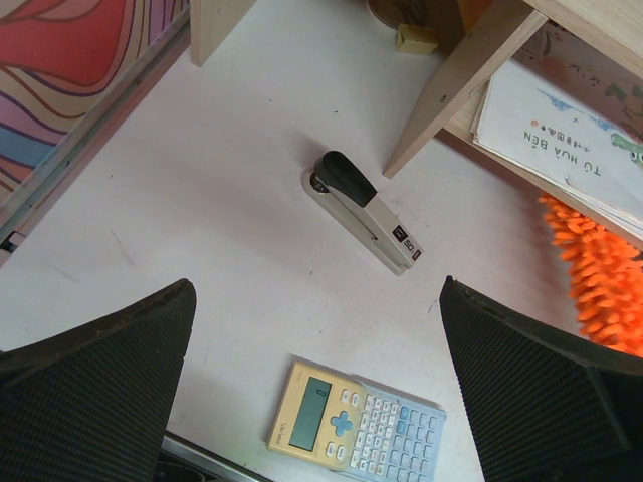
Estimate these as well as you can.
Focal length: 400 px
Is the stapler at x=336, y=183 to your left, gripper-wise? (Y/N)
N
how much do we shift the wrist sideways to center the fingers on the calculator
(Unit: centimeters)
right by 2.5 cm
